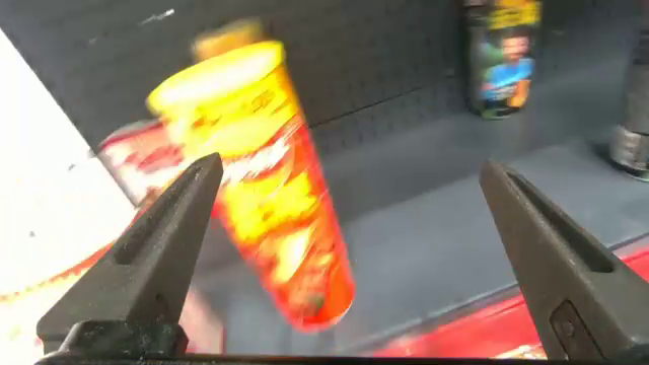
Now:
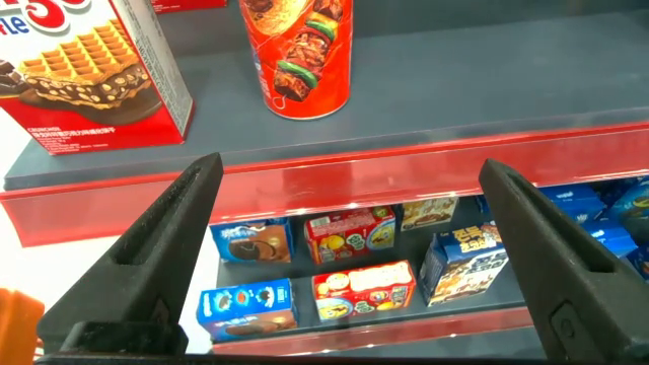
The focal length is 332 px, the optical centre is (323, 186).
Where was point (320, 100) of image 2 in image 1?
[332, 307]
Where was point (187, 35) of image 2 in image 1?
[206, 251]
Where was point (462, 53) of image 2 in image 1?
[439, 218]
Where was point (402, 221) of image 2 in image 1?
hidden
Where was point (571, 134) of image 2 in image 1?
hidden
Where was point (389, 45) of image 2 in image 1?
[376, 224]
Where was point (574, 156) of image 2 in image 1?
hidden
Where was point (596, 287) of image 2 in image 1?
on the gripper
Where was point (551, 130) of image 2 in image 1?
hidden
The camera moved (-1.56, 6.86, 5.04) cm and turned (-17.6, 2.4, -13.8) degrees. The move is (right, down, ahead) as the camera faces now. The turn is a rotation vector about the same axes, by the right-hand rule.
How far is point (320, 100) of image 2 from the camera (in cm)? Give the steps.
In image 1: (332, 307)
Lens distortion: small
With the camera's turn undone = (332, 307) rotated by (17.6, -2.4, 13.8) degrees = (302, 198)
Shift in y = 198 − 100 = 98 px
Pixels from centre = 198 − 186 = 12 px
Depth = (focal length × move down − pixels from centre × move ahead) ÷ shift = (332 × 6.86 − 12 × 5.04) ÷ 98 = (2277.52 − 60.48) ÷ 98 = 2217.04 ÷ 98 = 22.6 cm
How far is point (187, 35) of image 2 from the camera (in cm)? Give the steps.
In image 1: (206, 251)
Lens distortion: small
With the camera's turn undone = (206, 251) rotated by (17.6, -2.4, 13.8) degrees = (190, 117)
Shift in y = 117 − 35 = 82 px
Pixels from centre = 117 − 186 = -69 px
Depth = (focal length × move down − pixels from centre × move ahead) ÷ shift = (332 × 6.86 − (-69) × 5.04) ÷ 82 = (2277.52 − (-347.76)) ÷ 82 = 2625.28 ÷ 82 = 32.0 cm
